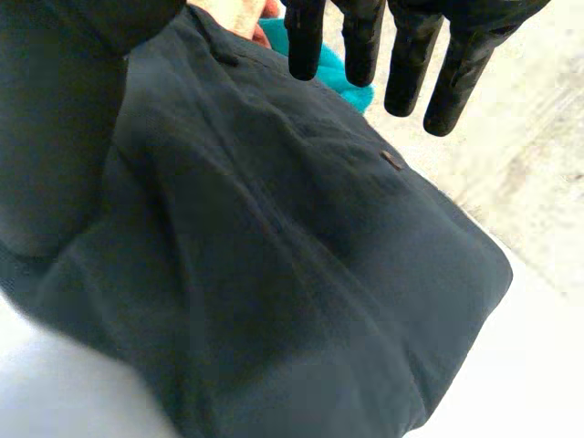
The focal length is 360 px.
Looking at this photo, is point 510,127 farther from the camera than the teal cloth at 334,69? yes
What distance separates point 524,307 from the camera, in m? Maybe 0.363 m.
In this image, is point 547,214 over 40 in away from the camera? no
